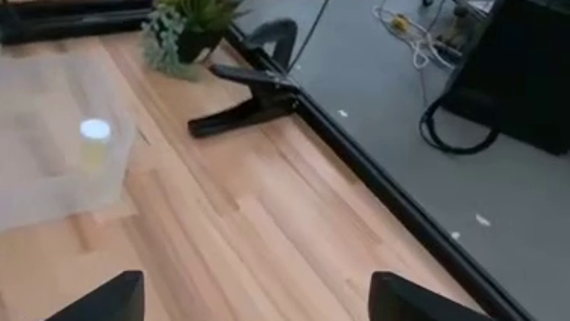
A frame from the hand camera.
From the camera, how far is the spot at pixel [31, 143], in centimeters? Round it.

47 centimeters.

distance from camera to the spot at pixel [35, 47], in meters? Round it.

0.59 meters.

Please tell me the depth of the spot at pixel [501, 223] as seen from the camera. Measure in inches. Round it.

78 inches.

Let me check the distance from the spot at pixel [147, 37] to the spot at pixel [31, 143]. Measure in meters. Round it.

0.22 meters.

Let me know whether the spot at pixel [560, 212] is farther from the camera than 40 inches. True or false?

True.

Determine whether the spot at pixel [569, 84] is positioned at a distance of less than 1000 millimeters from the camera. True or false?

False.

